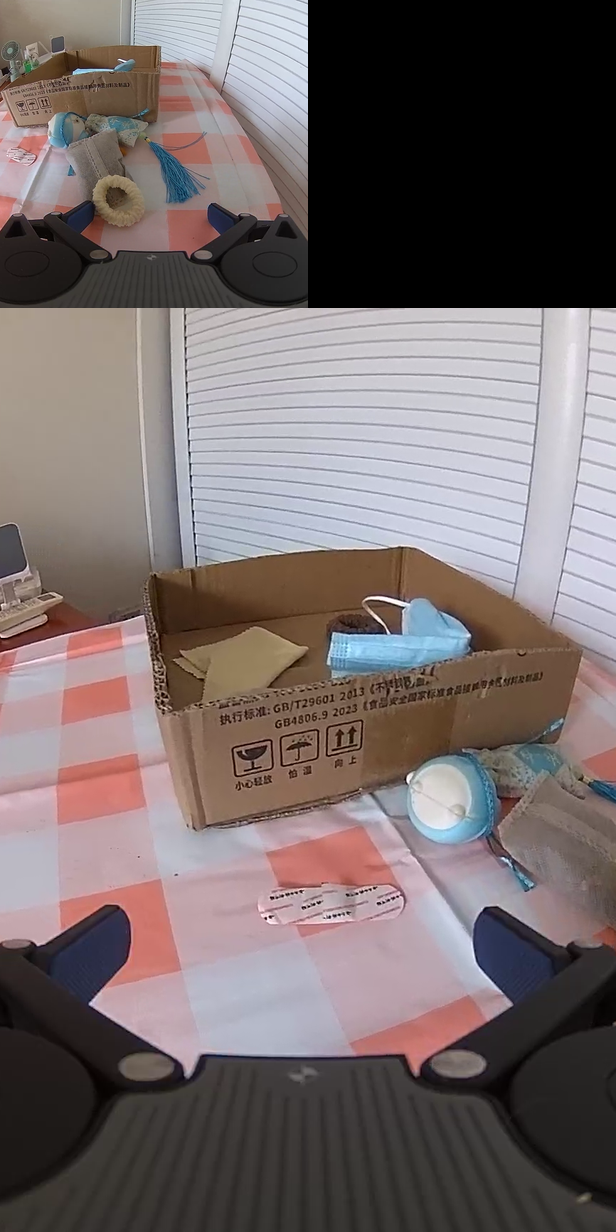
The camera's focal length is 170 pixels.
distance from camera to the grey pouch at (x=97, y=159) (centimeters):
17.0
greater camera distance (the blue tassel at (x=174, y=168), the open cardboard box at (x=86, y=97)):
open cardboard box
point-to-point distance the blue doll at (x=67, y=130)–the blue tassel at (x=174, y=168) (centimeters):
12.8
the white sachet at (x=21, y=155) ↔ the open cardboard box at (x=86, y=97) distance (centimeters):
12.4
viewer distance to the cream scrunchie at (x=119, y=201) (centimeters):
14.8
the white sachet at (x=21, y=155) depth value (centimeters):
19.6
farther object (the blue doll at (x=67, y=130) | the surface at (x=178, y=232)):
blue doll at (x=67, y=130)
